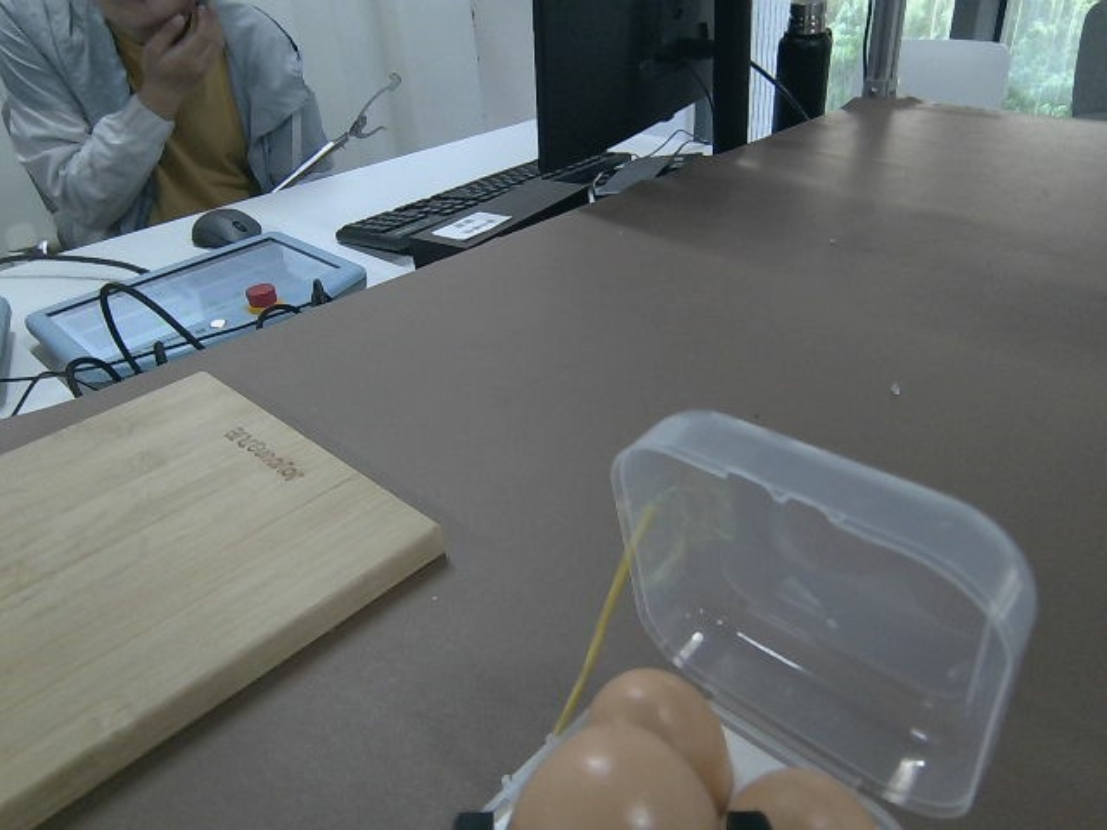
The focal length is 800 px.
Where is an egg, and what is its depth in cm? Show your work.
Location: (659, 701)
Edges: (609, 681), (730, 765)
Span in the image = √((730 - 609)² + (765 - 681)²) = 147 px
Actual span ≈ 4.0 cm
Depth = focal length × actual span / span in the image = 800 × 4.0 / 147 = 21.8 cm
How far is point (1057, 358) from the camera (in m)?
0.48
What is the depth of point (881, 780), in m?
0.24
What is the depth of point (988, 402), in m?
0.45
